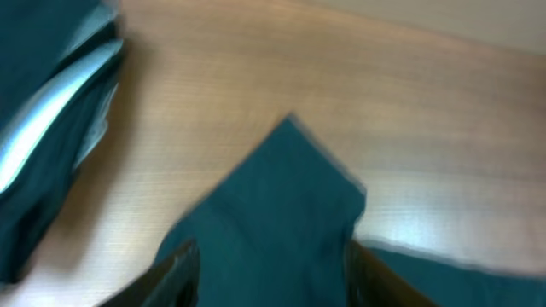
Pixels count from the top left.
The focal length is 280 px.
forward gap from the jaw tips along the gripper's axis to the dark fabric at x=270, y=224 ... 14.7 cm
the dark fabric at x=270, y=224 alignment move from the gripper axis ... 0.3 cm to the left, then 11.3 cm down
